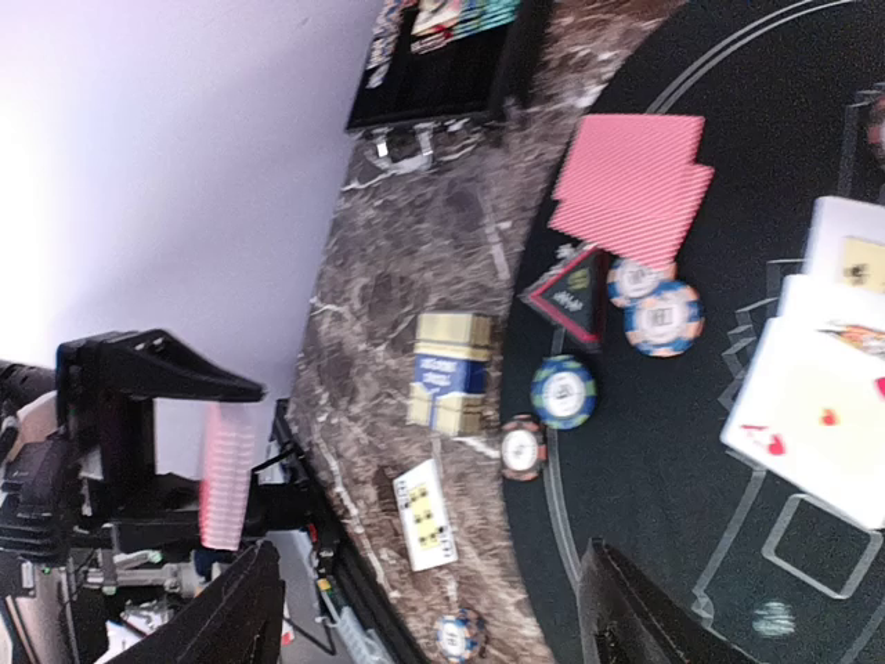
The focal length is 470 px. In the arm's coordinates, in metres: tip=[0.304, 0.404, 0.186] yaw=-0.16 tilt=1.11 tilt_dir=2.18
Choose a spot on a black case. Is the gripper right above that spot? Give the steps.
Black case: pixel (465, 79)
Going straight down, the gripper lands at: (722, 491)
Offset right in the image ≈ -0.144 m
Offset up in the image ≈ 0.329 m
Image right, in the arm's axes = (cos(yaw), sin(yaw)) = (cos(-0.16), sin(-0.16)) = (0.987, -0.159)
Image up, in the arm's axes = (-sin(yaw), cos(yaw)) = (0.159, 0.987)
Move = offset right × image right + offset up × image up = -0.144 × (0.987, -0.159) + 0.329 × (0.159, 0.987) = (-0.090, 0.348) m
New position = tip + move = (0.304, 0.404) + (-0.090, 0.348) = (0.214, 0.752) m
Length of the move = √((-0.090)² + 0.348²) = 0.359 m
Lined up (within 0.02 m)? 0.359 ≥ 0.02, so no
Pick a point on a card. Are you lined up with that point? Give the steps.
Card: pixel (419, 494)
Going straight down, the gripper lands at: (722, 491)
Offset right in the image ≈ -0.260 m
Offset up in the image ≈ -0.010 m
Image right, in the arm's axes = (cos(yaw), sin(yaw)) = (cos(-0.16), sin(-0.16)) = (0.987, -0.159)
Image up, in the arm's axes = (-sin(yaw), cos(yaw)) = (0.159, 0.987)
Move = offset right × image right + offset up × image up = -0.260 × (0.987, -0.159) + (-0.010) × (0.159, 0.987) = (-0.258, 0.031) m
New position = tip + move = (0.304, 0.404) + (-0.258, 0.031) = (0.046, 0.435) m
Length of the move = √((-0.258)² + 0.031²) = 0.260 m
Lined up (within 0.02 m)? 0.260 ≥ 0.02, so no
